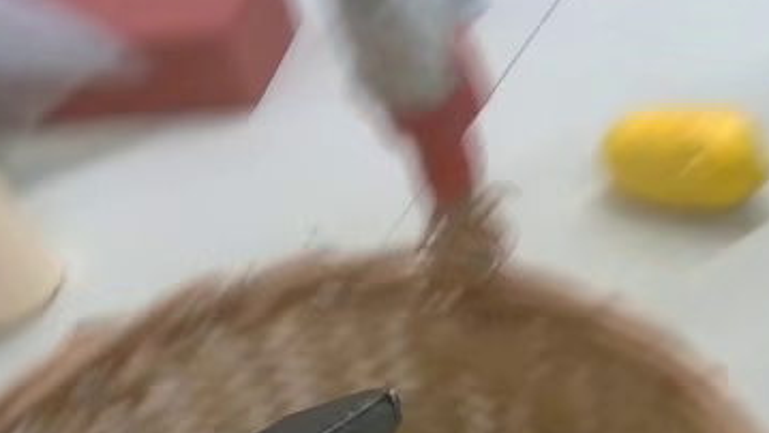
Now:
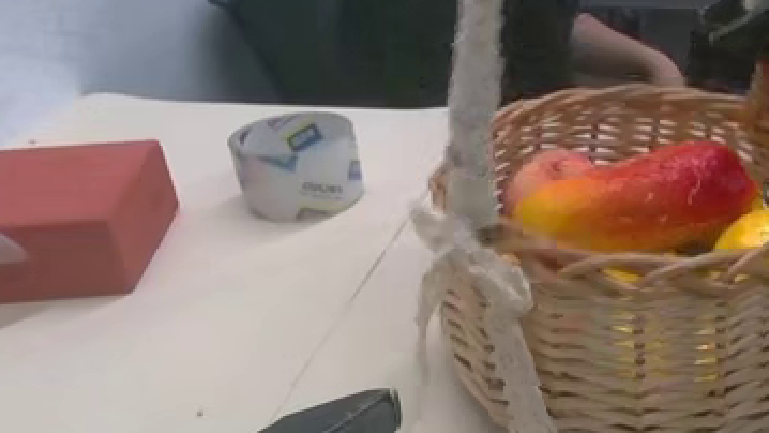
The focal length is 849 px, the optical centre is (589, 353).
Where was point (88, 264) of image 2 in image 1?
[211, 79]
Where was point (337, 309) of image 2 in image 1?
hidden
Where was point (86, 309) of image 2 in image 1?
[210, 126]
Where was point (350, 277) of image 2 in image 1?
hidden
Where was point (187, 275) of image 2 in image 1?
[306, 93]
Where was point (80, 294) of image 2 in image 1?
[204, 110]
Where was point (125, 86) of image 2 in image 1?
out of view
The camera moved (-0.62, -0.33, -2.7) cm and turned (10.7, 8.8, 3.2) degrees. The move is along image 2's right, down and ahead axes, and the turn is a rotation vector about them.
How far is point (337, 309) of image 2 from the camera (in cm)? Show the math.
In image 1: hidden, so can't triangulate
Estimated depth ~ 52.3 cm
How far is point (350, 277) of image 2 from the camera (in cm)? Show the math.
In image 1: hidden, so can't triangulate
Estimated depth ~ 55.7 cm
